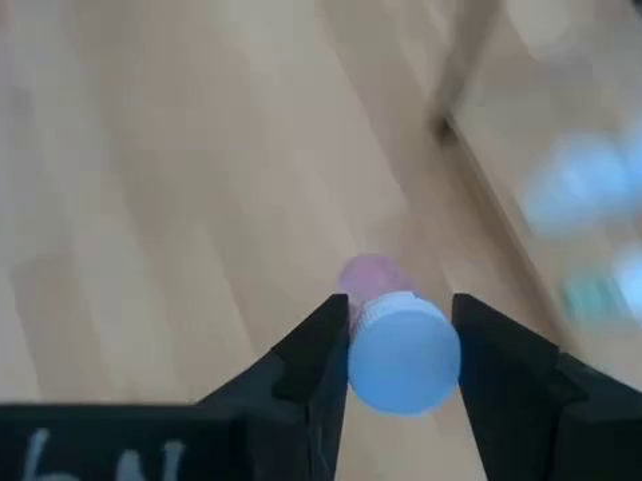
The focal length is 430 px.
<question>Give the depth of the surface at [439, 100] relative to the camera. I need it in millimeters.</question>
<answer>329 mm</answer>
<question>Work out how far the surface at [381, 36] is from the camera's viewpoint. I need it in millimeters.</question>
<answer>344 mm</answer>
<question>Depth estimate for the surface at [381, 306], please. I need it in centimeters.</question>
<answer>9.6 cm</answer>
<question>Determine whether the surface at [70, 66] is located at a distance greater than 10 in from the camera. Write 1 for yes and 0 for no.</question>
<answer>1</answer>
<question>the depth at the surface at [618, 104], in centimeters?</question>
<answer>27.2 cm</answer>
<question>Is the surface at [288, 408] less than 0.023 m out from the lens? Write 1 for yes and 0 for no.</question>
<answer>0</answer>
